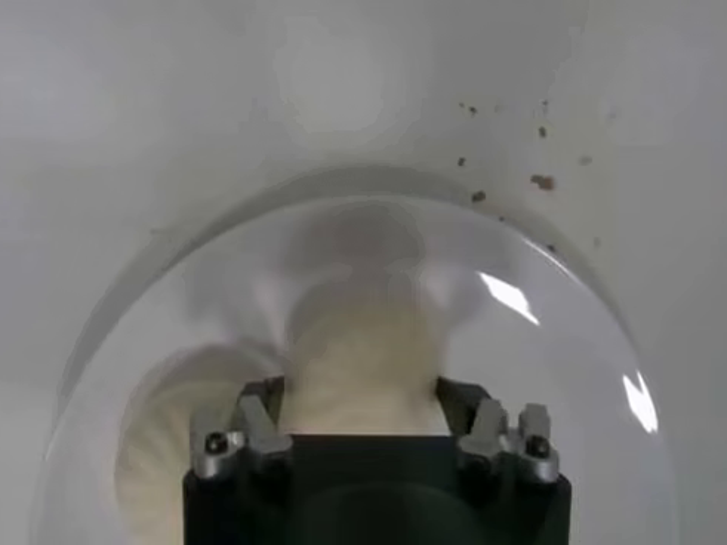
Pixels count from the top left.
How far apart, point to point, are the spot at column 264, row 62 and the plate near column 487, row 245, in cm? A rough figure will do. Number only.
15
Is the spot at column 513, row 46 more remote from the camera than the spot at column 65, row 151? (Y/N)
Y
please estimate depth for the plate near column 487, row 245
I need it in cm. A rough figure will do. Number only.
26
camera to the spot at column 498, row 305 distance pls
I need it in cm. A rough figure will do. Number only.
27
